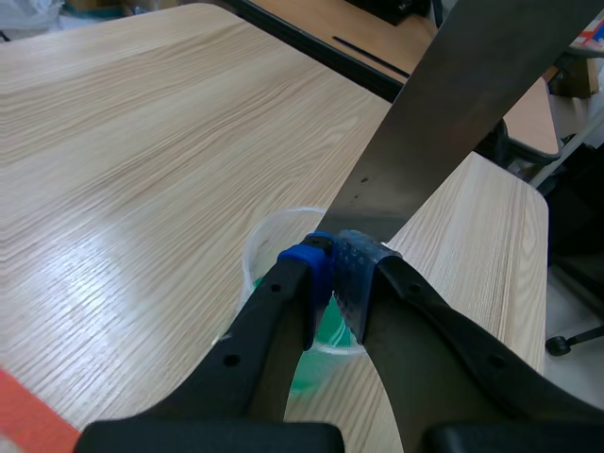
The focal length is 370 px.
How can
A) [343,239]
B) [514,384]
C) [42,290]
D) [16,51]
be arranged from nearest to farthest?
1. [514,384]
2. [343,239]
3. [42,290]
4. [16,51]

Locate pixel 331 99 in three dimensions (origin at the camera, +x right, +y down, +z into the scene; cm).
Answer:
(3.6, -18.3, 50.2)

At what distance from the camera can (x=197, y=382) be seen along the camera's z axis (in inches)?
2.48

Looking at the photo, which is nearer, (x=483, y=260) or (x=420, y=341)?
(x=420, y=341)

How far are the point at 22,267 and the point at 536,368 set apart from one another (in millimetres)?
402

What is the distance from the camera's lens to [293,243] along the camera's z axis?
0.788 ft

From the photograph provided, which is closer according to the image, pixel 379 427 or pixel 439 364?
pixel 439 364

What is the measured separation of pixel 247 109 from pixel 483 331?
0.404 m

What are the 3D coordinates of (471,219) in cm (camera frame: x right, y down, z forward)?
(19.0, -1.7, 42.2)

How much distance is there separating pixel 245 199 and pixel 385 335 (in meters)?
0.258

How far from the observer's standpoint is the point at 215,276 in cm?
27.7

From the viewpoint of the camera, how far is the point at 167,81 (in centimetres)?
41.7

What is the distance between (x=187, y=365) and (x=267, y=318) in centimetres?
17.6

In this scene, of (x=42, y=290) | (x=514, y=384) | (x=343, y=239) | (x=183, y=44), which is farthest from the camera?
(x=183, y=44)

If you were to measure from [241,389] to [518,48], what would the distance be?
0.112m

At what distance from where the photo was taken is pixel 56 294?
0.234 metres

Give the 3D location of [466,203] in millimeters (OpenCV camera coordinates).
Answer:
(192, -37, 441)

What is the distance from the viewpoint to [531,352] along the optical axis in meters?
0.324

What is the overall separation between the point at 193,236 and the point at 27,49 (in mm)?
291

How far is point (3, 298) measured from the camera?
223 mm

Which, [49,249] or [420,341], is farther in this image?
[49,249]

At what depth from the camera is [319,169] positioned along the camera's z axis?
0.397m

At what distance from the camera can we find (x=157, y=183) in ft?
1.042
